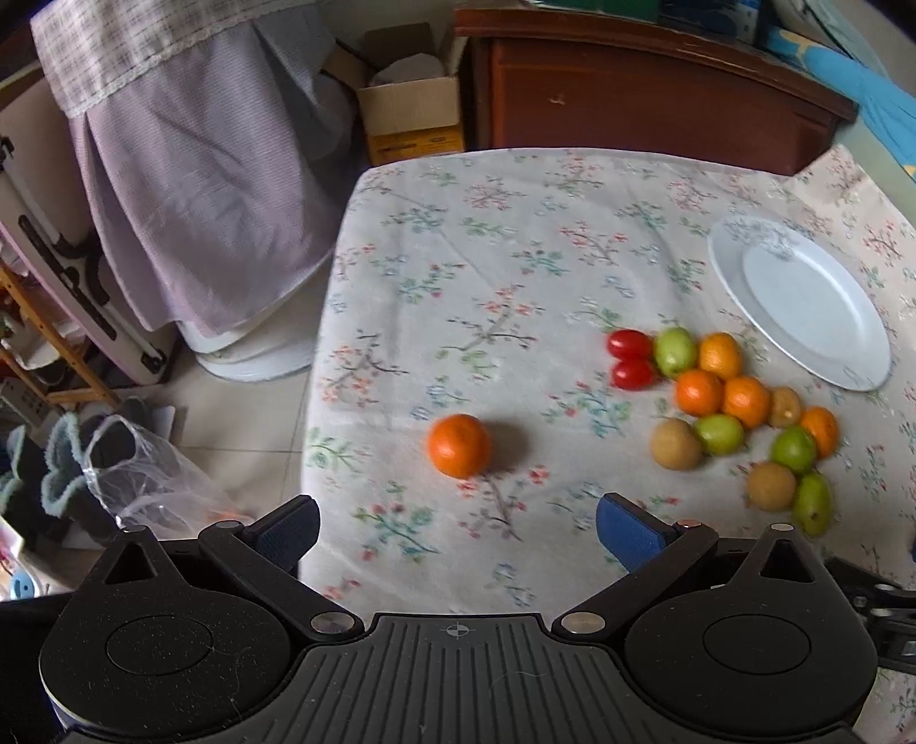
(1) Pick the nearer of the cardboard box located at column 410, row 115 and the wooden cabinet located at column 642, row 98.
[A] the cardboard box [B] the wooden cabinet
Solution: B
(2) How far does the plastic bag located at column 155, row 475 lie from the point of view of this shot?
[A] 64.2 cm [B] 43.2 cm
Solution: B
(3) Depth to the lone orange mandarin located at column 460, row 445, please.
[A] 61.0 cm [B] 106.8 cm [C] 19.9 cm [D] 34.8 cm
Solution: C
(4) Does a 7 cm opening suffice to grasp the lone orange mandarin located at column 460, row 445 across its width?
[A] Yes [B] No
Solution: A
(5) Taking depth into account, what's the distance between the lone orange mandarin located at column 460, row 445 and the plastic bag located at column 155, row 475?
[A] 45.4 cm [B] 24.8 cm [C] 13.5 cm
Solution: A
